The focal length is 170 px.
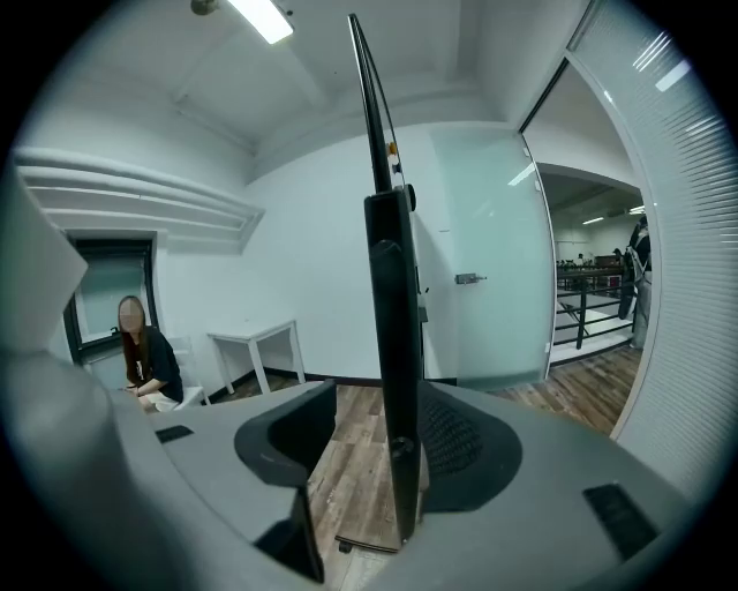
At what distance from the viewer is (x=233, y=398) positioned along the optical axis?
4.870 feet

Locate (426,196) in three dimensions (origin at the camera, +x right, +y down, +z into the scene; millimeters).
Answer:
(460, -829, 1306)

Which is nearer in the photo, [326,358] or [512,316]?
[512,316]

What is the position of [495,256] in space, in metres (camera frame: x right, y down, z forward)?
(0.998, -0.314, 1.209)

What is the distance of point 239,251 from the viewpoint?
191.5 cm

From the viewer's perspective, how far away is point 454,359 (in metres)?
1.417

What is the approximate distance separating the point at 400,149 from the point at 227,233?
2173mm

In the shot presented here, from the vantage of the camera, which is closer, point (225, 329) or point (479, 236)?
point (479, 236)

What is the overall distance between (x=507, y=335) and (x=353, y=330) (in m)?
1.402

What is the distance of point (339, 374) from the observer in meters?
1.773

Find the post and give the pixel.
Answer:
(393, 346)

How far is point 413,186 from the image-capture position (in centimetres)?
132.3

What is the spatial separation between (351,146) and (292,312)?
1.855m

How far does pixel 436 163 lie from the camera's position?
4.059 feet

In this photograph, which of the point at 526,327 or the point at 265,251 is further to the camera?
the point at 265,251

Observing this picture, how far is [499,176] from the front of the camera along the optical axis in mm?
1096

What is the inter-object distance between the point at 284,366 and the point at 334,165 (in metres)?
2.350

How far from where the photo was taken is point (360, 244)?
1.517m
